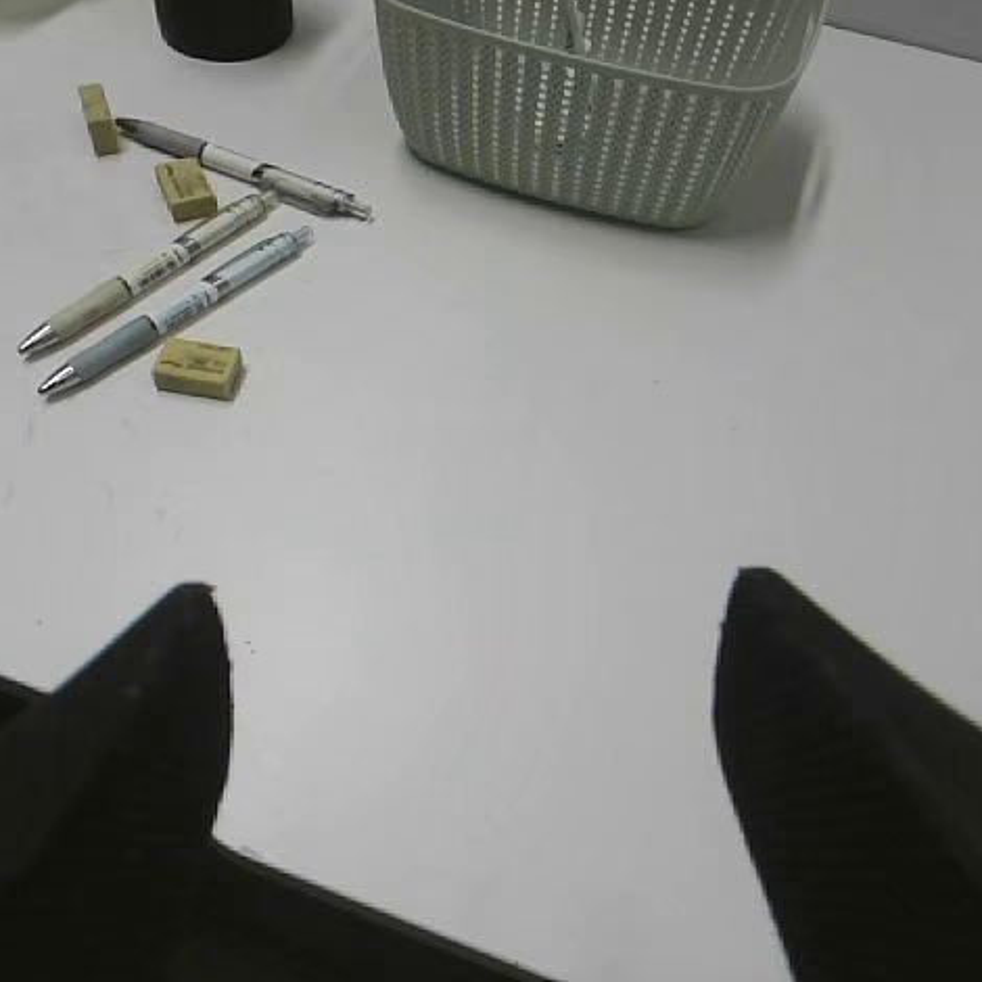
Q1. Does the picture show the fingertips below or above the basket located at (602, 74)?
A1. The fingertips appear below the basket located at (602, 74) in the picture.

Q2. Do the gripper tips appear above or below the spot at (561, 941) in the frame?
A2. The gripper tips appear above the spot at (561, 941) in the frame.

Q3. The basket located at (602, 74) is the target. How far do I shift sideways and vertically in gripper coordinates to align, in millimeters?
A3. The gripper should go 61 mm to the right and 33 mm up.

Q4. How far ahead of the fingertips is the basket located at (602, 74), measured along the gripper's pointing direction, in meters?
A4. 0.372 m ahead.

